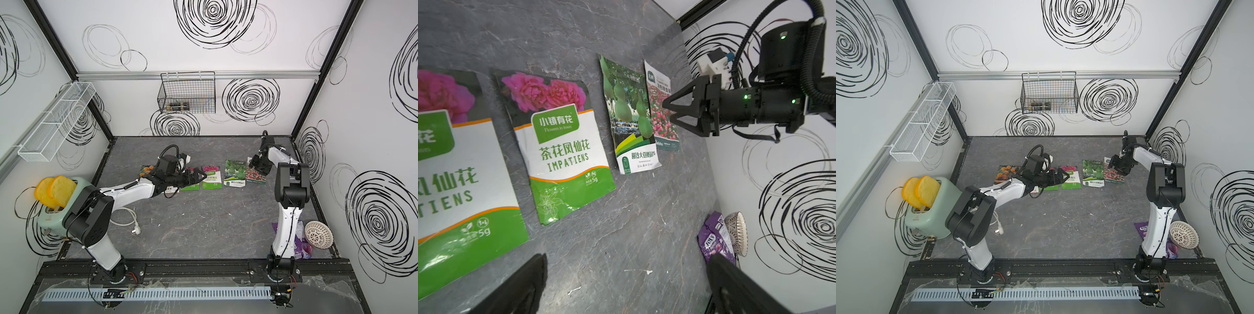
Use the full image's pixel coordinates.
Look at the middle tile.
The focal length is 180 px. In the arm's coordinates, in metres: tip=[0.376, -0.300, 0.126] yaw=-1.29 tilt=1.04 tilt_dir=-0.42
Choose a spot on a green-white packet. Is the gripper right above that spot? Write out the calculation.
Green-white packet: pixel (431, 167)
Spot straight below the gripper: (538, 235)
Offset right in the picture ≈ -0.081 m
Offset up in the picture ≈ 0.050 m
Picture right, in the arm's axes = (cos(yaw), sin(yaw)) = (cos(-1.29), sin(-1.29)) = (0.277, -0.961)
Picture up, in the arm's axes = (-sin(yaw), cos(yaw)) = (0.961, 0.277)
Move = offset right × picture right + offset up × picture up = -0.081 × (0.277, -0.961) + 0.050 × (0.961, 0.277) = (0.026, 0.092) m
New position = tip + move = (0.376, -0.300) + (0.026, 0.092) = (0.402, -0.208) m
Length of the move = √(0.026² + 0.092²) = 0.096 m
Lined up (within 0.02 m)? 0.096 ≥ 0.02, so no
